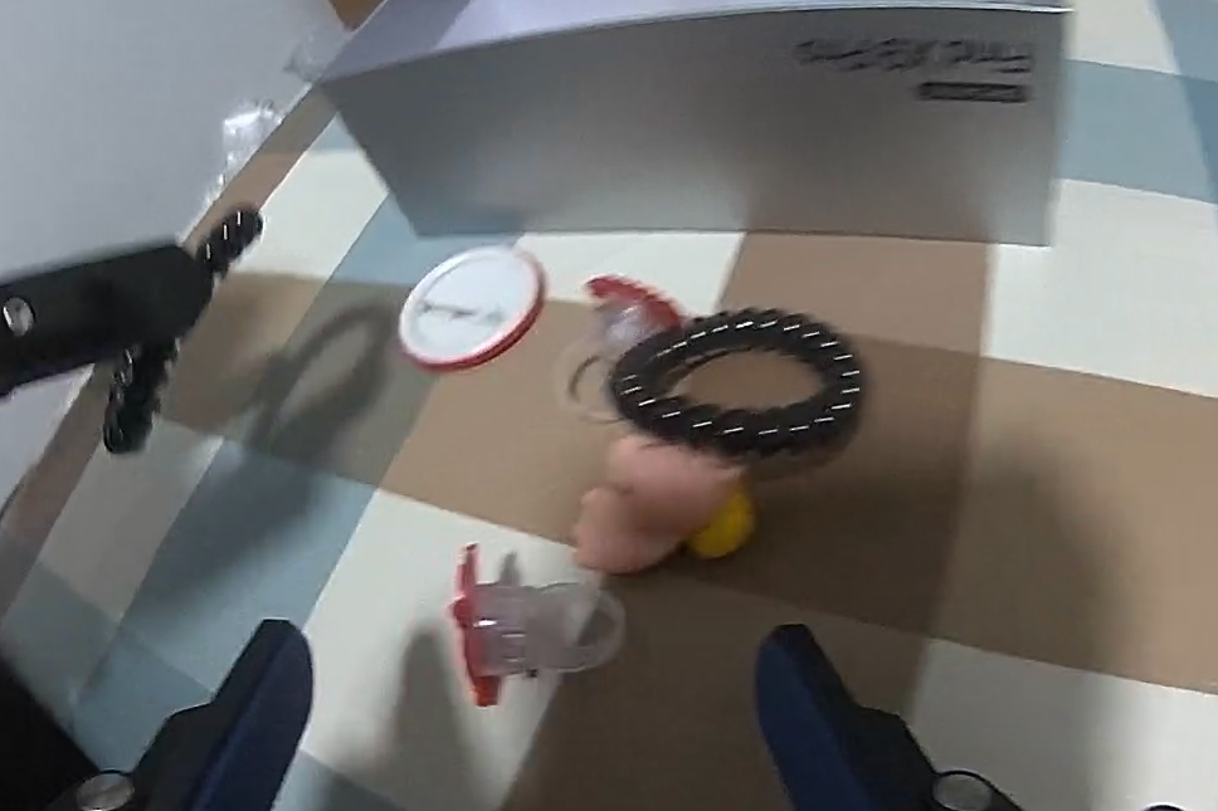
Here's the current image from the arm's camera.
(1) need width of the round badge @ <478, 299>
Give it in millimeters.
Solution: 42 mm
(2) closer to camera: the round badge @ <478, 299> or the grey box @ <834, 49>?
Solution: the grey box
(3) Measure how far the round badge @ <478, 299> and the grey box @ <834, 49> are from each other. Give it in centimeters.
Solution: 11.2 cm
